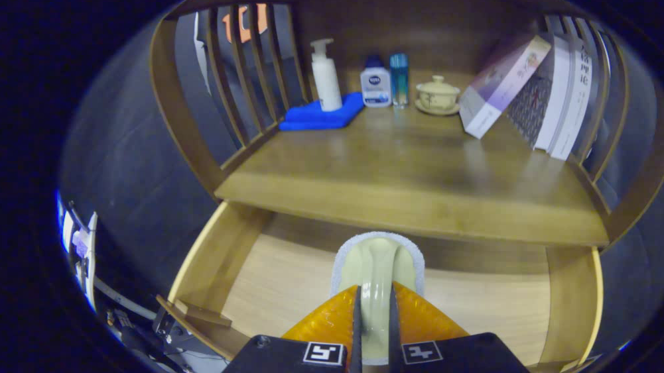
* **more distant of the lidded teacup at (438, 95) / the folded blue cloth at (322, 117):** the folded blue cloth
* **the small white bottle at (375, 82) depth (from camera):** 371 millimetres
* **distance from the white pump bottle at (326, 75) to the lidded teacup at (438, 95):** 212 millimetres
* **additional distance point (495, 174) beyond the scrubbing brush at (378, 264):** 62 millimetres
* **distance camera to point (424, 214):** 178 millimetres
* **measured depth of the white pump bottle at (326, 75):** 362 millimetres
